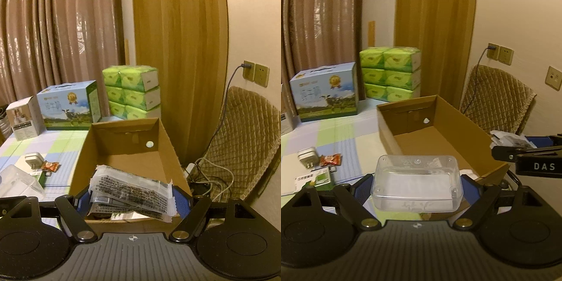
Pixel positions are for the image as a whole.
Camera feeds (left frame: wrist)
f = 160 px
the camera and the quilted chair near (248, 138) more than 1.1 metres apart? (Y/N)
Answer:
N
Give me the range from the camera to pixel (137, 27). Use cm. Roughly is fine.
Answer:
60
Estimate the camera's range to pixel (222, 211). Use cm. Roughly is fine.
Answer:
8
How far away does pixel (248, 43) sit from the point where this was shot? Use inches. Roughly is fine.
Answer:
21
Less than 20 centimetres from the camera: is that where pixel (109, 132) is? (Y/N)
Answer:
N
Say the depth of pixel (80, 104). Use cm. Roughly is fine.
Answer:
64
